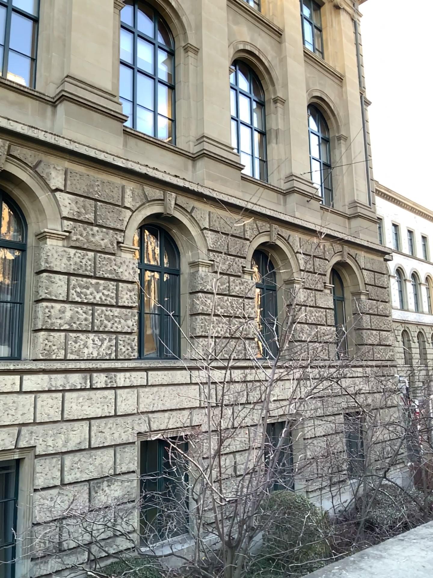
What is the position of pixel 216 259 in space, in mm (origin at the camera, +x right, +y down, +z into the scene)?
(4, -104, 2160)

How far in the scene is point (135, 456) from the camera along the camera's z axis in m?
2.51

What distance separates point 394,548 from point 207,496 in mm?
804

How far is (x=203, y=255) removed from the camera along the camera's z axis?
7.07 ft

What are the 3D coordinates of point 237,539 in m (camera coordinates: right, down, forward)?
(0.09, 1.06, 1.98)

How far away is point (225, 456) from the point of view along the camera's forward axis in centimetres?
200

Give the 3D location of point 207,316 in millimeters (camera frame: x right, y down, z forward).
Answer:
(-36, 149, 2146)

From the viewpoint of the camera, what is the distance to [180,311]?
2154mm

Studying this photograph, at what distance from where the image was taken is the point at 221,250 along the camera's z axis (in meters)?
2.17

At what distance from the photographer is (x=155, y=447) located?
251cm

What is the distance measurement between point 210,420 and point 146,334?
0.55 meters

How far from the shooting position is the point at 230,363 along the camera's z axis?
194 cm

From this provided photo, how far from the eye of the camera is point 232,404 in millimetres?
2055

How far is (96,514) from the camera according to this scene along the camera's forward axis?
92.5 inches
